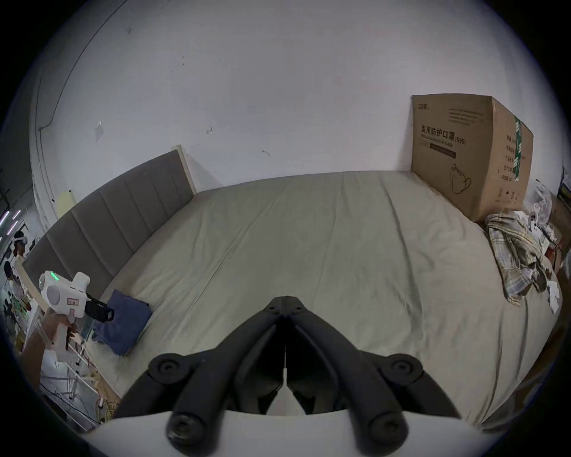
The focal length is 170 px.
Operator: Estimate how far from the lens the spot at pixel (201, 336) is. [metres]
Robot: The distance from the camera to the spot at pixel (201, 336) is 0.271 m.
Operator: What's the depth to the spot at pixel (265, 268) in metres?
Robot: The spot at pixel (265, 268) appears at a camera distance of 0.408 m.
Operator: How far away does the spot at pixel (219, 301) sit from the point where this was shot in metres?
Robot: The distance from the camera to the spot at pixel (219, 301) comes out to 0.342 m.
Operator: Which is further into the scene, the spot at pixel (402, 151) or the spot at pixel (293, 287)?
Robot: Of the spot at pixel (402, 151) and the spot at pixel (293, 287), the more remote from the camera is the spot at pixel (402, 151).
